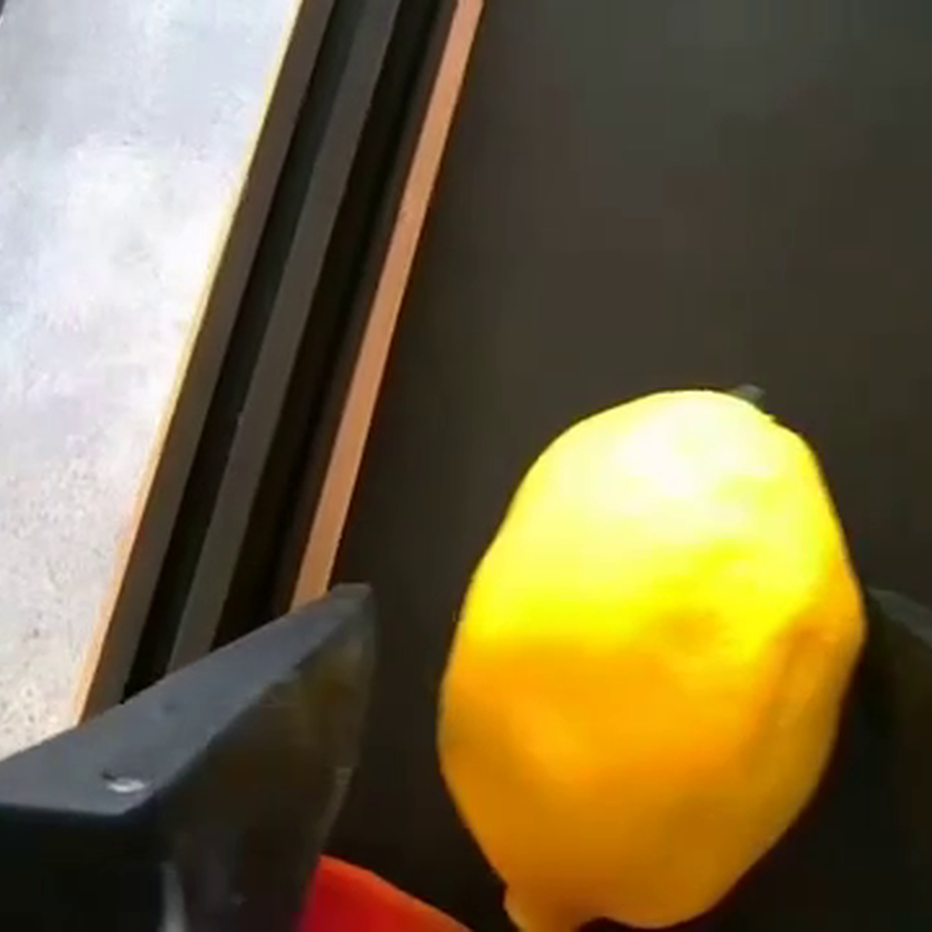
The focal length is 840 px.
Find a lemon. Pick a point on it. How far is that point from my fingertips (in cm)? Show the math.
Where the fingertips would meet: at (623, 620), depth ≈ 11.0 cm
Lemon: at (656, 643), depth ≈ 9.4 cm
Forward = object depth - fingertip depth = 9.4 - 11.0 = -1.6 cm
Right of the fingertips ≈ 0.2 cm
Down from the fingertips ≈ 0.0 cm
Straight-line distance = √(forward² + right² + down²) = √((-1.6)² + 0.2² + 0.0²) = 1.6 cm
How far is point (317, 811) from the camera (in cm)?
8.8
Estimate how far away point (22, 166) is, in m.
1.112
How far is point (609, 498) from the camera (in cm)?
10.1
